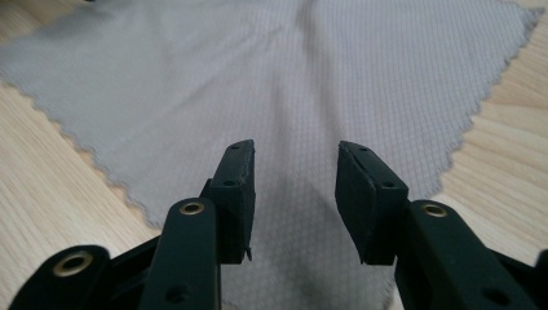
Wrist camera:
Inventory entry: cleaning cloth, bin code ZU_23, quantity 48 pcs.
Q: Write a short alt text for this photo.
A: A black two-fingered gripper is held open over a grey cloth with zigzag edges on a light wooden surface.
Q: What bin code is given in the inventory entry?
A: ZU_23
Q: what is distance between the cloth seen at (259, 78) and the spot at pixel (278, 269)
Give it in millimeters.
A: I'd say 98 millimeters.
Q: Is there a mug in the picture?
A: No, there is no mug in view.
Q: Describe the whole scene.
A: A grey textured cloth with zigzag-cut edges is spread on a pale wood-grain surface, with a few soft creases in it. Two black gripper fingers with brass-coloured rings reach in from the bottom of the view, with a gap between them.
